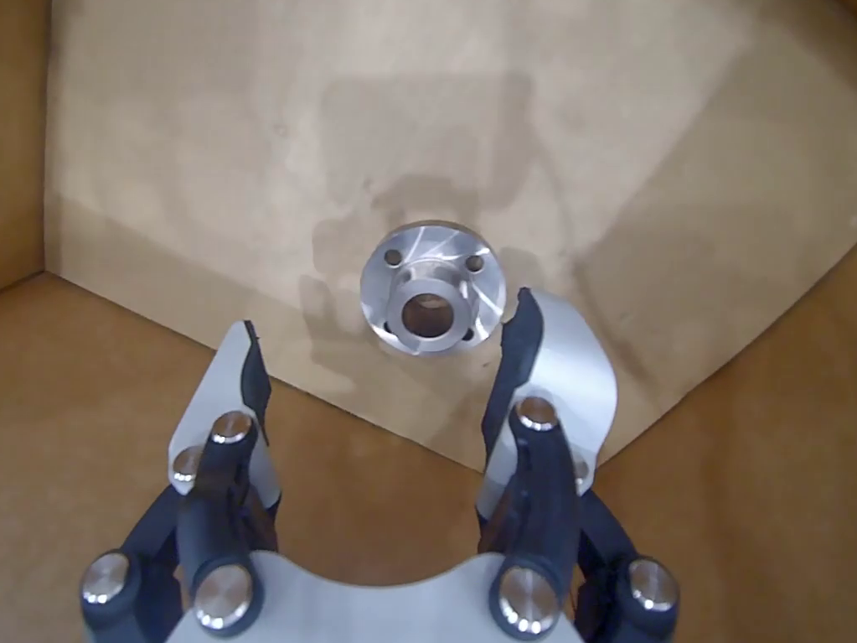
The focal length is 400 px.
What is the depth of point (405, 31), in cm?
11.9
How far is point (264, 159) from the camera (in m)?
0.146
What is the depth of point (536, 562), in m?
0.062
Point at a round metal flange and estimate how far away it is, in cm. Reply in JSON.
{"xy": [433, 283], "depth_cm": 13.7}
